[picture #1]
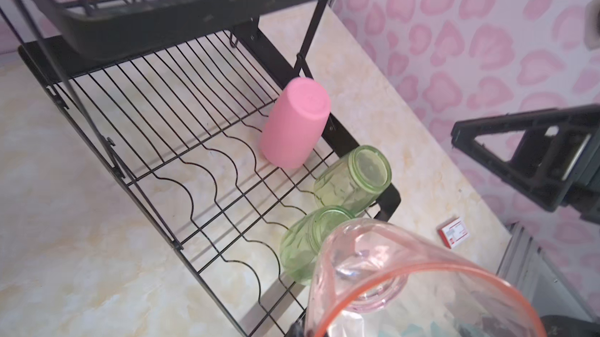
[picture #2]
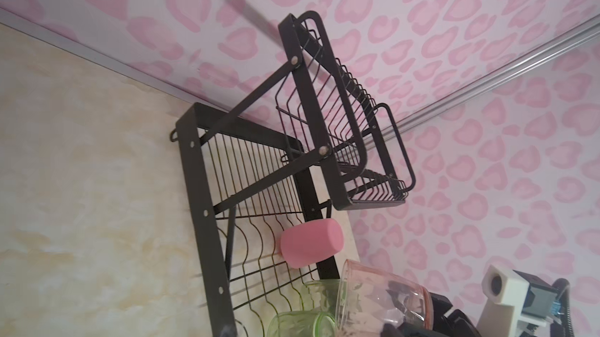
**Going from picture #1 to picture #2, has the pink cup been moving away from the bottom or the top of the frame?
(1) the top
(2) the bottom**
(1) the top

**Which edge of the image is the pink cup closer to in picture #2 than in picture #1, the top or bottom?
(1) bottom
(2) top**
(1) bottom

